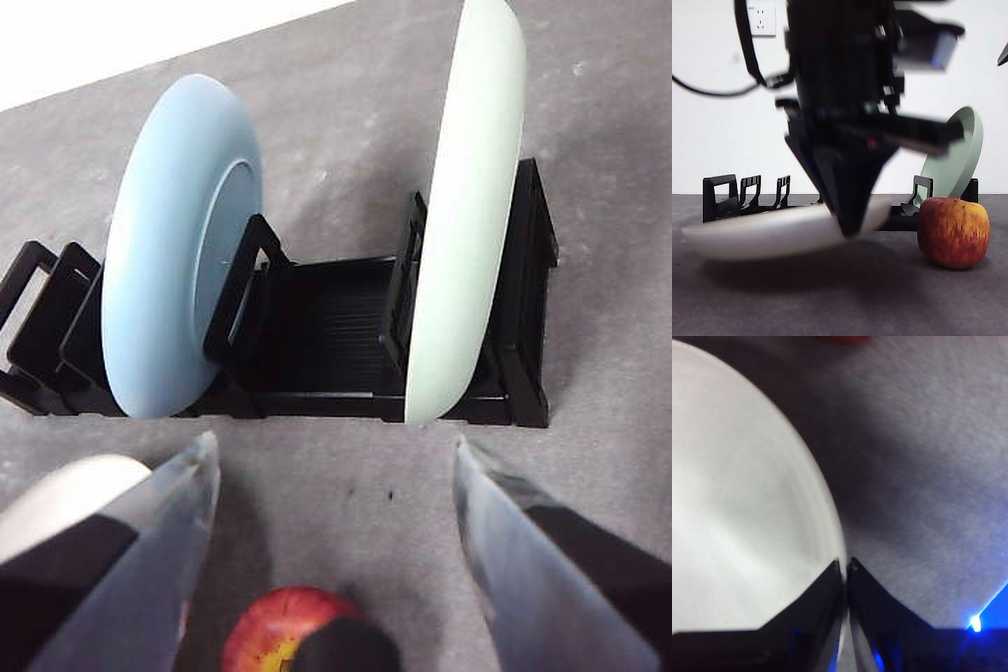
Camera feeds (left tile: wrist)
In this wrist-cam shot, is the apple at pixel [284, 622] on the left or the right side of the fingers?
left

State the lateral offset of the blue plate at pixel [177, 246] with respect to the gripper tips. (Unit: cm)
left: 7.2 cm

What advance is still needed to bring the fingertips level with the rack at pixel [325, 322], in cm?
28.7 cm

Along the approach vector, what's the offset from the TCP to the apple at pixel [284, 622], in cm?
8.8 cm

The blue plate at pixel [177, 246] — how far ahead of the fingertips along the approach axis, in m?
0.172 m

